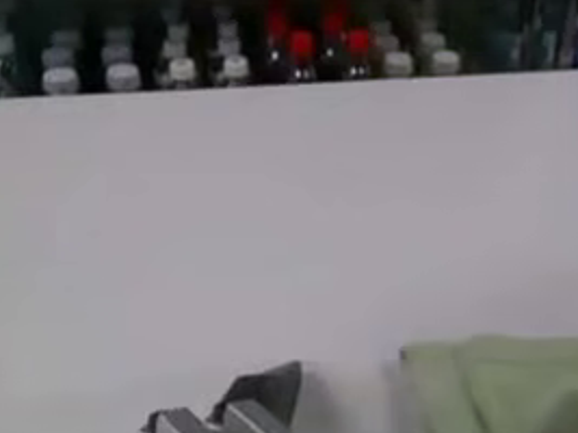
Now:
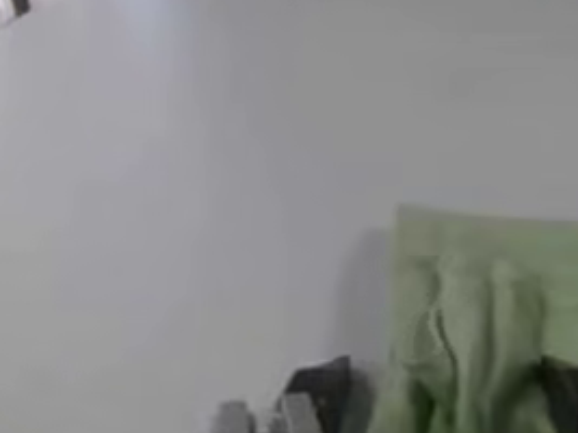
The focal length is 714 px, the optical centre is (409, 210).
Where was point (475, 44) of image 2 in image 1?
[429, 315]
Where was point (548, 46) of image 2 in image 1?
[542, 287]
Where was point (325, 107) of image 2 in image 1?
out of view
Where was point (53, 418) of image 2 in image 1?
out of view
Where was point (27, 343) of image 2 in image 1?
out of view
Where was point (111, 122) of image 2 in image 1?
out of view
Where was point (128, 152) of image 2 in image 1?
out of view
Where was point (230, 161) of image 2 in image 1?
out of view
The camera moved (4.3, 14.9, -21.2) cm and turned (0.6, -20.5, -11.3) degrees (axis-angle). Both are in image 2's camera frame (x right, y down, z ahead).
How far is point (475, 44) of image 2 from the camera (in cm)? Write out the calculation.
In image 1: (429, 315)
Lens distortion: small
Corrected for the turn = (429, 315) rotated by (-0.6, 20.5, 11.3) degrees = (673, 359)
Disparity in y = 359 - 44 = 315 px
Pixels from centre = 359 - 210 = 149 px
Depth = (focal length · move down - pixels from centre · move ahead) / disparity = (714 · 14.9 - 149 · (-21.2)) / 315 = (10638.6 - (-3158.8)) / 315 = 13797.4 / 315 = 43.8 cm
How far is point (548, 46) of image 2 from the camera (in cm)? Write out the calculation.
In image 1: (542, 287)
Lens distortion: small
Corrected for the turn = (542, 287) rotated by (-0.6, 20.5, 11.3) degrees = (815, 362)
Disparity in y = 362 - 46 = 316 px
Pixels from centre = 362 - 210 = 152 px
Depth = (focal length · move down - pixels from centre · move ahead) / disparity = (714 · 14.9 - 152 · (-21.2)) / 316 = (10638.6 - (-3222.4)) / 316 = 13861 / 316 = 43.9 cm
